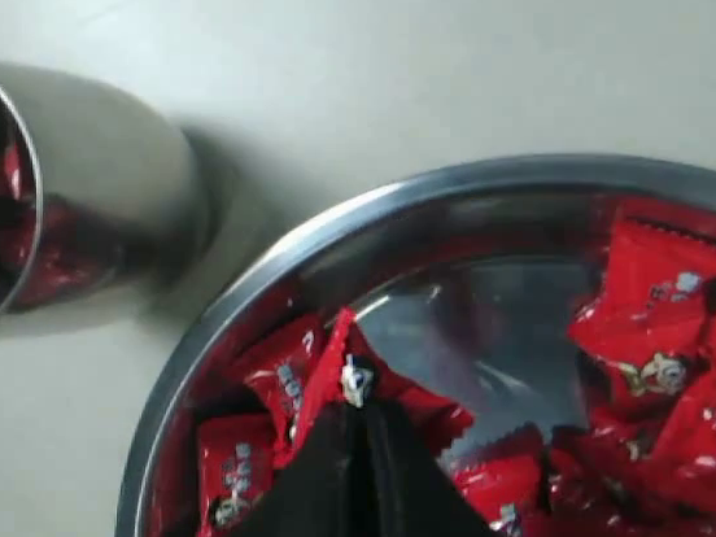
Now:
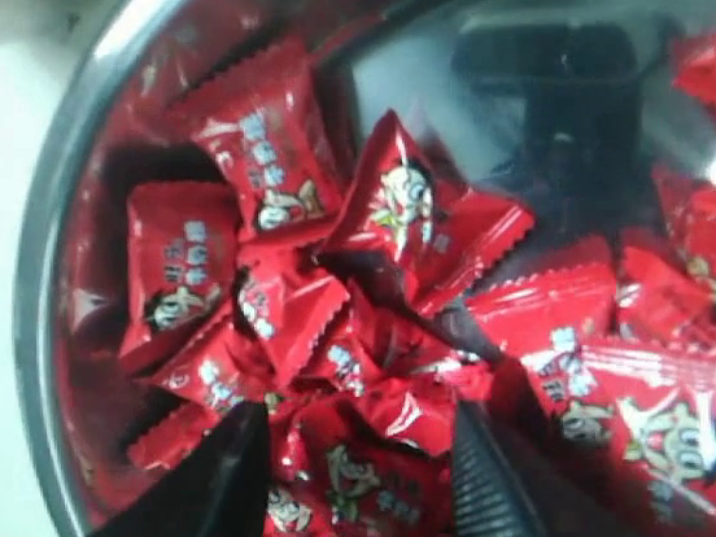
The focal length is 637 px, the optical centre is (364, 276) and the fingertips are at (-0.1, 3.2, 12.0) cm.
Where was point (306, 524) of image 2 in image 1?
out of view
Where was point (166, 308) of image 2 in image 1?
[223, 509]
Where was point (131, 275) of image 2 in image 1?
[200, 487]
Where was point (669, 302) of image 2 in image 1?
[579, 489]
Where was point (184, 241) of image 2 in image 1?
[235, 459]
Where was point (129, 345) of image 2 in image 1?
out of view
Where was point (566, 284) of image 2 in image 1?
[506, 471]
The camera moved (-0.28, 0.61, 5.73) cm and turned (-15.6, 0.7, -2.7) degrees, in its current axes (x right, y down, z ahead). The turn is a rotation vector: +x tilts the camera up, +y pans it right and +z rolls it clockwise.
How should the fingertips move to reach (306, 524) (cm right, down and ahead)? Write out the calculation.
In image 1: out of view, so can't triangulate
Depth ≈ 14.2 cm
Right of the camera = (x - centre x) · depth / focal length = (306 - 364) · 14.2 / 637 = -1.3 cm
Down from the camera = (y - centre y) · depth / focal length = (524 - 276) · 14.2 / 637 = 5.5 cm
From the fingertips = (right, down, depth) - fingertips = (-1.3, 5.5, 14.2) - (-0.1, 3.2, 12.0) = (-1.2, 2.3, 2.2) cm
Between the fingers? no
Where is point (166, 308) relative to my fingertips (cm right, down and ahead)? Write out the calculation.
In image 1: (223, 509)
Lens distortion: small
With the camera's turn undone = (223, 509) rotated by (15.6, -0.7, 2.7) degrees = (217, 320)
Shift in x = 217 - 166 = 51 px
Pixels from centre = 217 - 364 = -147 px
Depth = (focal length · move right - pixels from centre · move ahead) / shift = (637 · (-0.28) - (-147) · 5.73) / 51 = (-178.36 - (-842.31)) / 51 = 663.95 / 51 = 13.0 cm
Right of the camera = (x - centre x) · depth / focal length = (166 - 364) · 13.0 / 637 = -4.0 cm
Down from the camera = (y - centre y) · depth / focal length = (308 - 276) · 13.0 / 637 = 0.7 cm
From the fingertips = (right, down, depth) - fingertips = (-4.0, 0.7, 13.0) - (-0.1, 3.2, 12.0) = (-3.9, -2.5, 1.0) cm
Between the fingers? no
